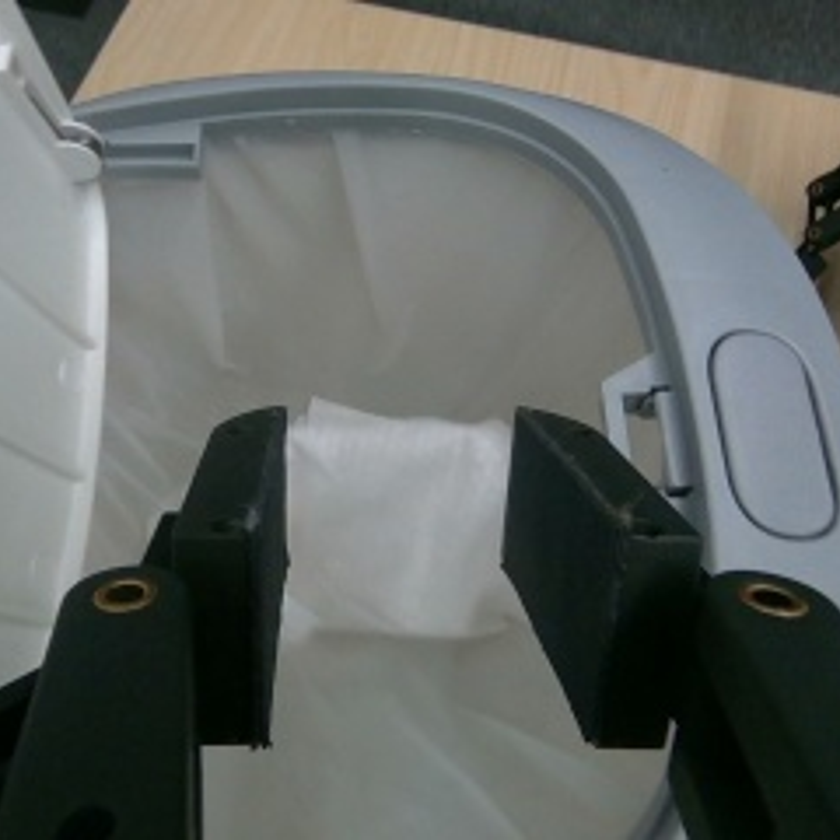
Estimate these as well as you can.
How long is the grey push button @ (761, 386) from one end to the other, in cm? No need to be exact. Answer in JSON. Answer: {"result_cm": 4}
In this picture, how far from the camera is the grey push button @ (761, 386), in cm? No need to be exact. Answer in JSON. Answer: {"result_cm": 14}
